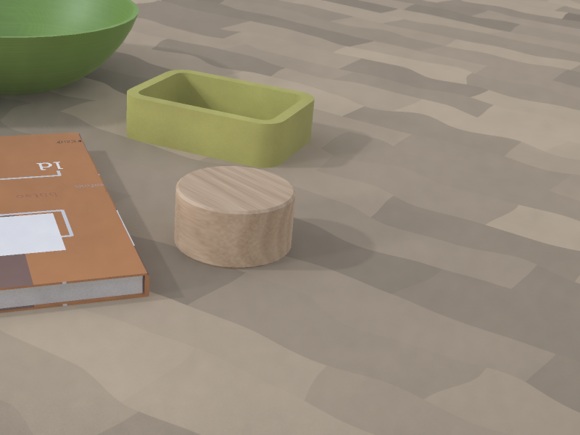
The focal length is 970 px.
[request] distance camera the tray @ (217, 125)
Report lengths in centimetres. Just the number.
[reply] 56.8
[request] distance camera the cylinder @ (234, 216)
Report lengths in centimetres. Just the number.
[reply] 43.8
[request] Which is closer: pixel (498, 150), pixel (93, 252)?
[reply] pixel (93, 252)
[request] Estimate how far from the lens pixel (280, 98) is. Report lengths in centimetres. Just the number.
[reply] 62.0
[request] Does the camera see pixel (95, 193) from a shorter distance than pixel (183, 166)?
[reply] yes
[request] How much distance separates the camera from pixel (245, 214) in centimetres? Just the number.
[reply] 43.8
